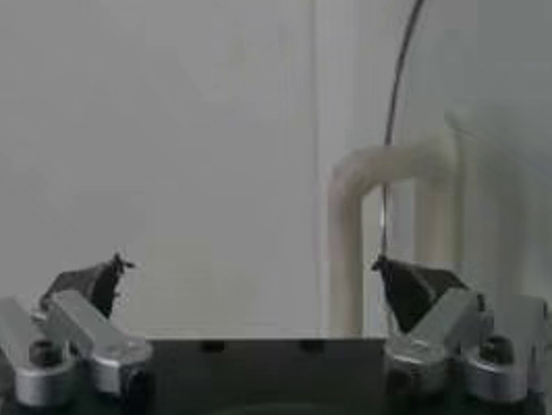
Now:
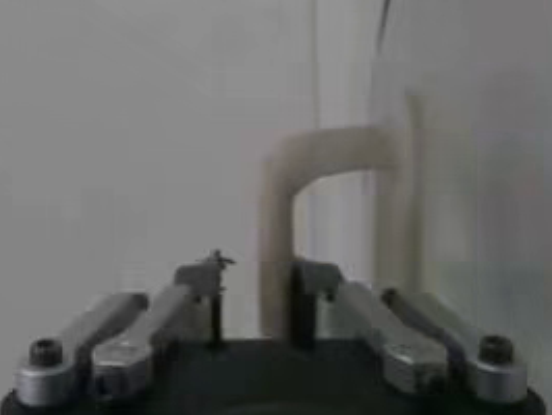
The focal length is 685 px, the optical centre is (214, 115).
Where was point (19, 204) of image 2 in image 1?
[42, 203]
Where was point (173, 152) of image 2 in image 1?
[181, 157]
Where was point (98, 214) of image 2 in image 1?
[113, 213]
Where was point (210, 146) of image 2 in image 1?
[215, 151]
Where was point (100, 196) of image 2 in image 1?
[115, 196]
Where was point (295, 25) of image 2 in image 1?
[292, 44]
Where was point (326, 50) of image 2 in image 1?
[320, 66]
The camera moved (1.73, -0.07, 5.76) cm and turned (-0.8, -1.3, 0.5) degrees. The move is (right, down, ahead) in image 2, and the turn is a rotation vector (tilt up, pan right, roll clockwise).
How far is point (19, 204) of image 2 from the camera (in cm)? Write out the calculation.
Match in image 1: (42, 203)
Lens distortion: small
Without the rotation = (42, 203) rotated by (0.8, 1.3, -0.5) degrees = (59, 194)
Disparity in x = 59 - 19 = 40 px
Pixels from centre = 59 - 214 = -155 px
Depth = (focal length · move right - pixels from centre · move ahead) / disparity = (685 · 1.73 - (-155) · 5.76) / 40 = (1185.05 - (-892.8)) / 40 = 2077.85 / 40 = 51.9 cm
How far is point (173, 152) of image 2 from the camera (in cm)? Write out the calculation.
Match in image 1: (181, 157)
Lens distortion: small
Without the rotation = (181, 157) rotated by (0.8, 1.3, -0.5) degrees = (197, 148)
Disparity in x = 197 - 173 = 24 px
Pixels from centre = 197 - 214 = -17 px
Depth = (focal length · move right - pixels from centre · move ahead) / disparity = (685 · 1.73 - (-17) · 5.76) / 24 = (1185.05 - (-97.92)) / 24 = 1282.97 / 24 = 53.5 cm
